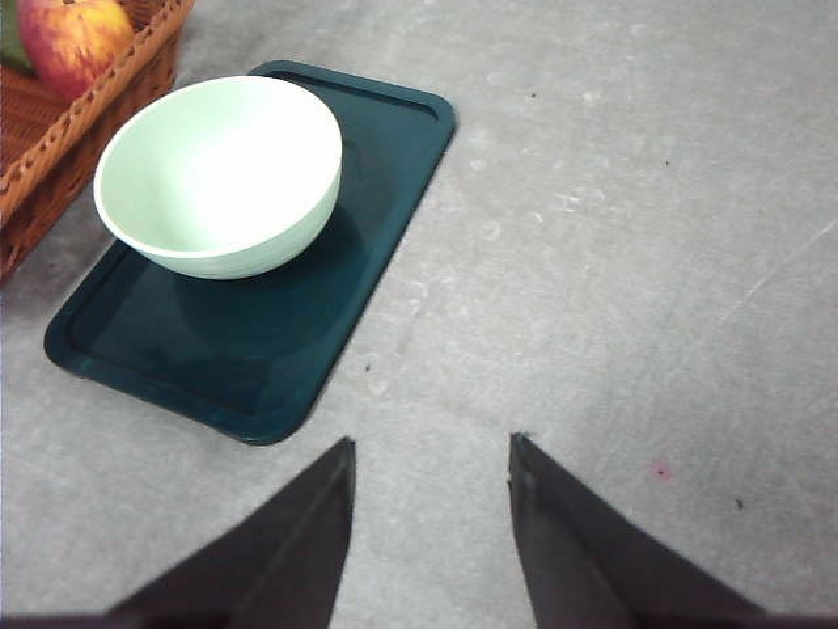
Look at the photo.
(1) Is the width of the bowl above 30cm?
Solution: no
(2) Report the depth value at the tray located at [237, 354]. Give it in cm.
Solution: 33.0cm
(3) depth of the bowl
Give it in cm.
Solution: 35.9cm
